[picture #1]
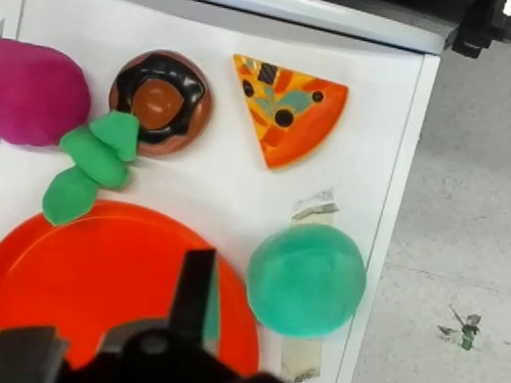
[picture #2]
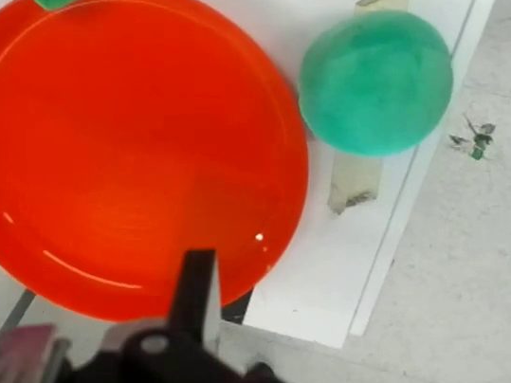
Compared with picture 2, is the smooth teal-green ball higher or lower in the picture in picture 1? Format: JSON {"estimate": "lower"}
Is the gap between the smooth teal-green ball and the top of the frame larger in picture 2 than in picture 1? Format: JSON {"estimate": "no"}
